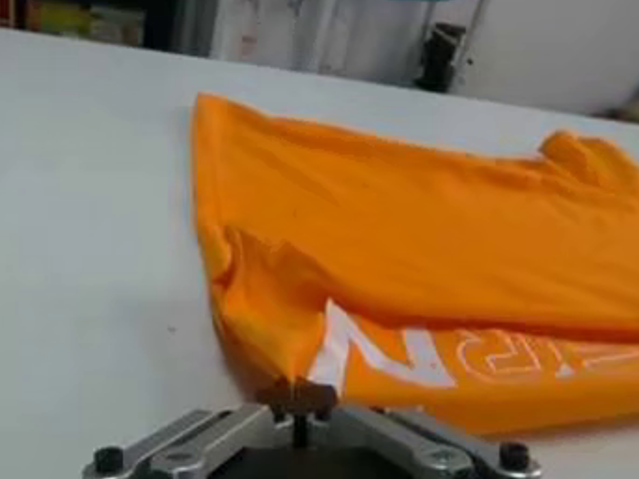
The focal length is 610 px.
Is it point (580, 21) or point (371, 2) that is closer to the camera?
point (371, 2)

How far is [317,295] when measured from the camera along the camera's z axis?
30.8 centimetres

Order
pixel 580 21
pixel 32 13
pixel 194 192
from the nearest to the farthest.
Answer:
1. pixel 194 192
2. pixel 32 13
3. pixel 580 21

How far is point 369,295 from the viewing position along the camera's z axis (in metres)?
0.316

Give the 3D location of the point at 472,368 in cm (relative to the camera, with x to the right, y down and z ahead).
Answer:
(7.0, 6.0, 29.2)

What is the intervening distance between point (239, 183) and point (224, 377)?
0.575 ft

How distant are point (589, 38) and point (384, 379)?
91.03 inches

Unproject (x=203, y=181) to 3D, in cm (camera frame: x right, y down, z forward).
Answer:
(-7.2, -3.6, 37.7)

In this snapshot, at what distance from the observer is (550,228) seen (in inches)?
18.17

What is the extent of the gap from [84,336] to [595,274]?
0.323m

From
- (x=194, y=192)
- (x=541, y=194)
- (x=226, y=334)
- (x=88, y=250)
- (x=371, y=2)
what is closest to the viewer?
(x=226, y=334)

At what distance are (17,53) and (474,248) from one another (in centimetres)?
41.2

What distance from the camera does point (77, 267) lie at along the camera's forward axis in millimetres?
287

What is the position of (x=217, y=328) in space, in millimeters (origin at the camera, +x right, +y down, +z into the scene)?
(-47, 41, 275)

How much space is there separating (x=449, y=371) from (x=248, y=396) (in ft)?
0.316

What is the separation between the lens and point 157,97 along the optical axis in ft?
1.634

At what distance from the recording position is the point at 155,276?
296mm

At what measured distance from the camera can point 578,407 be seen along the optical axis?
0.281m

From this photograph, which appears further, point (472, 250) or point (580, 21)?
point (580, 21)

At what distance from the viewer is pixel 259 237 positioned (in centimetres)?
32.4

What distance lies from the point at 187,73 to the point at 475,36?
4.480 ft

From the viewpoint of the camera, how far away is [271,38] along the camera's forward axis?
5.153 ft

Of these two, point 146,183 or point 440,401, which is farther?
point 146,183
